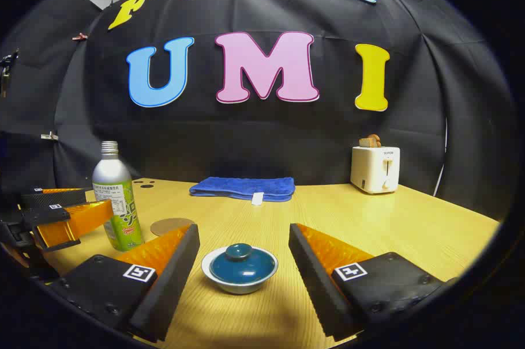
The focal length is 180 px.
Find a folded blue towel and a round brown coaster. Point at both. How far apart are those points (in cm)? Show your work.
Folded blue towel: pixel (243, 188), depth ≈ 62.4 cm
Round brown coaster: pixel (170, 225), depth ≈ 33.7 cm
Offset in the image plane ≈ 15.6 cm
Depth offset = 62.4 - 33.7 = 28.7 cm
Straight-line distance = √(offset in the image plane² + depth offset²) = √(15.6² + 28.7²) = 32.7 cm
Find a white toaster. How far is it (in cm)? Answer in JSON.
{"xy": [375, 168], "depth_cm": 47.1}
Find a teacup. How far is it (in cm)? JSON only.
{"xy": [239, 268], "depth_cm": 12.9}
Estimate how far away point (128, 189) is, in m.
0.206
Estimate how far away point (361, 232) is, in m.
0.272
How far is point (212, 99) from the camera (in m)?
0.656
